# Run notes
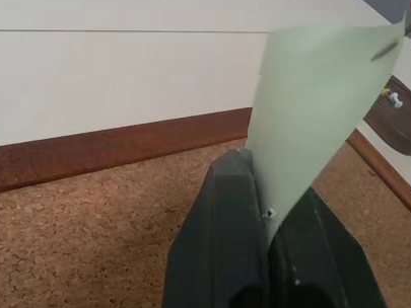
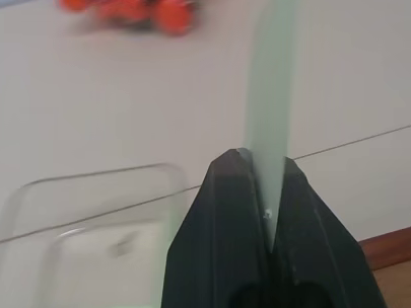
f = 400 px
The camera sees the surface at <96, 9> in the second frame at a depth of 44.9 centimetres.
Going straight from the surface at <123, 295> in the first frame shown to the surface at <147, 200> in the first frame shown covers 3.8 centimetres.
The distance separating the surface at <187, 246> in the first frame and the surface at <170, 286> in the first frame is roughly 0.7 centimetres.
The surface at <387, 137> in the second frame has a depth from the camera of 30.0 centimetres.
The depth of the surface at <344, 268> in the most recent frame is 6.2 centimetres.
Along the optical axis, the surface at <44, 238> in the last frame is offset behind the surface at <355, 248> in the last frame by 21.5 centimetres.
